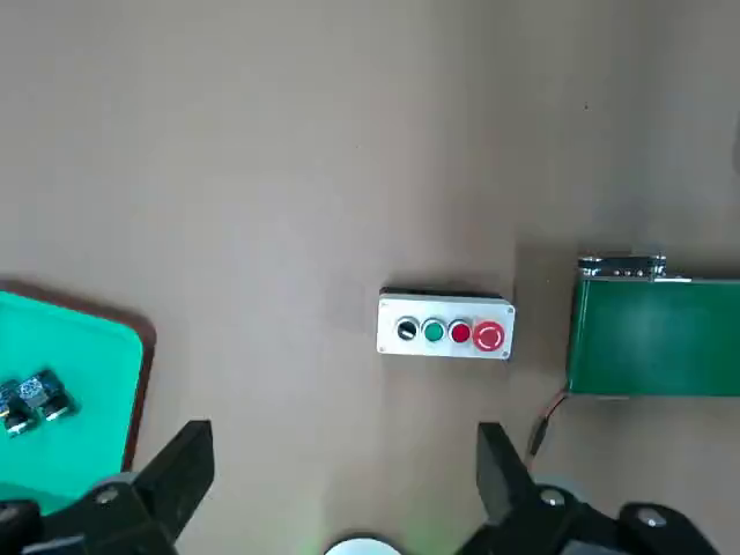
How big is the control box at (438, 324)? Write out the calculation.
Physical size ≈ 16.8 cm
Edge pixels: (378, 321), (512, 329)
Apparent size = sqrt((512 - 378)^2 + (329 - 321)^2) = 134 px
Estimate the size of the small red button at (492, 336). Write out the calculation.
Physical size ≈ 3.8 cm
Edge pixels: (473, 336), (504, 336)
Apparent size = 504 - 473 = 31 px
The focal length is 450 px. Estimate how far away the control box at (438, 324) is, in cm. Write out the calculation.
Depth = focal length * physical size / apparent size = 450 * 16.8 / 134 = 56.4 cm
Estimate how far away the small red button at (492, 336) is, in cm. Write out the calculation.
Depth = focal length * physical size / apparent size = 450 * 3.8 / 31 = 55.2 cm
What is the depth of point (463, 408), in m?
0.654
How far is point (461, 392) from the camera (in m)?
0.649
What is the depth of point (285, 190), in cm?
59.6
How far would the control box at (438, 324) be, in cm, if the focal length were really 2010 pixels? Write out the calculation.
Depth = focal length * physical size / apparent size = 2010 * 16.8 / 134 = 252.0 cm
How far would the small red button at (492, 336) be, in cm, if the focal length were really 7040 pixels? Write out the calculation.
Depth = focal length * physical size / apparent size = 7040 * 3.8 / 31 = 863.0 cm
